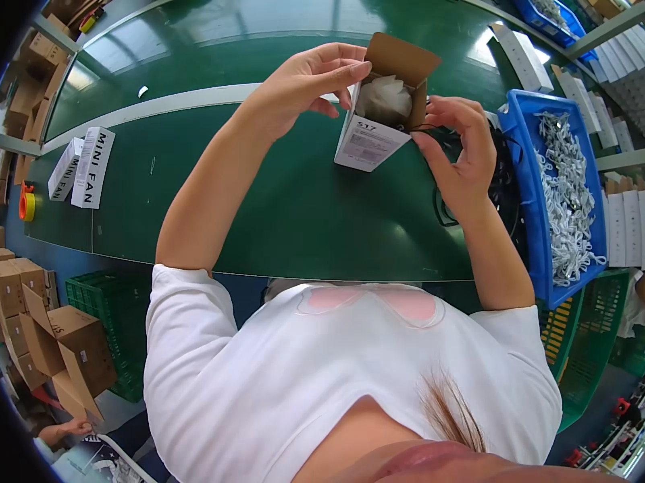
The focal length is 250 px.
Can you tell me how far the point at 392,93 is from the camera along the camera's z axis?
0.192 m

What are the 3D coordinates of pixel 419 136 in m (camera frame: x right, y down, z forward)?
(0.086, -0.095, 0.198)

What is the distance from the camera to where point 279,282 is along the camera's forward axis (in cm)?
56.4

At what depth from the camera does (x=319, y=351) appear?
211 mm

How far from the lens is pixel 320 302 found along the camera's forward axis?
257 millimetres

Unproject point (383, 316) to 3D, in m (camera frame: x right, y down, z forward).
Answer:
(0.060, 0.076, 0.237)

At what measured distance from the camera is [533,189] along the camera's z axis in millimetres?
317

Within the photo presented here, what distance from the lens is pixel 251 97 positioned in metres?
0.192

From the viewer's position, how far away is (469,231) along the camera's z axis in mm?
260

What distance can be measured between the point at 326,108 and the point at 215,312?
25.7 cm

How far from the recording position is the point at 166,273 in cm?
25.1

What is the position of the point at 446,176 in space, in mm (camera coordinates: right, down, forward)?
(118, -62, 209)

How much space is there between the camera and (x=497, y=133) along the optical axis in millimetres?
366
